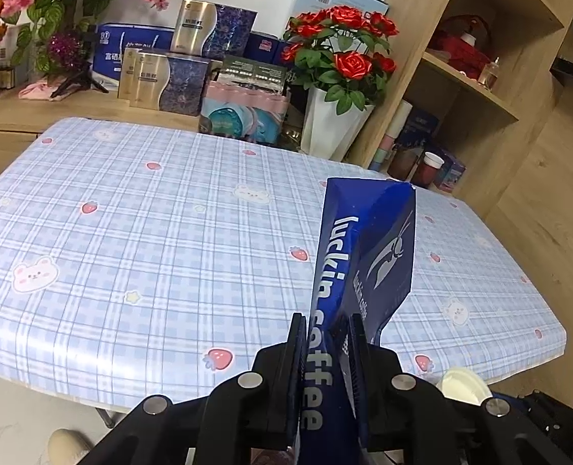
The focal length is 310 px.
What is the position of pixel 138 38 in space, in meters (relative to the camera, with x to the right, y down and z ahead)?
(-0.469, -0.584, 0.739)

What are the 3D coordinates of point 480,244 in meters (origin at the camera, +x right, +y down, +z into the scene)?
(0.493, 0.030, 0.690)

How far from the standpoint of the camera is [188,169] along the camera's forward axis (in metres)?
0.546

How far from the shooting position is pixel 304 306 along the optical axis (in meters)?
0.380

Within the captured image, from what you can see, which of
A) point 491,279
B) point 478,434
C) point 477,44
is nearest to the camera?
point 478,434

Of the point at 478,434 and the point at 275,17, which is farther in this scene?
the point at 275,17

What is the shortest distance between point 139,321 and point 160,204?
0.680 ft

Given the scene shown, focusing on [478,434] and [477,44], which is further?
[477,44]

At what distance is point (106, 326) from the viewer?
0.896 feet

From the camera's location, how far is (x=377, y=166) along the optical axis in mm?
852

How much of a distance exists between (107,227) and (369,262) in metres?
0.368

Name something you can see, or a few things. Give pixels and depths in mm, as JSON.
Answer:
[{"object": "table", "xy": [150, 259], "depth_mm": 361}, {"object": "flattened dark blue coffee box", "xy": [363, 259], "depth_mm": 142}, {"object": "cream lid", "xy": [463, 384], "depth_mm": 253}]

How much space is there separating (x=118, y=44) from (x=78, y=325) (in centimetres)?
87.9

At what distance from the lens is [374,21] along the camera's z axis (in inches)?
23.42

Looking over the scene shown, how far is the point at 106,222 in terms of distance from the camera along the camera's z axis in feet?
1.260

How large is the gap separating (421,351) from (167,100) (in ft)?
2.789

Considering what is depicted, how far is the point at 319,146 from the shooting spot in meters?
0.789

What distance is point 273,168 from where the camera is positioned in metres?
0.643
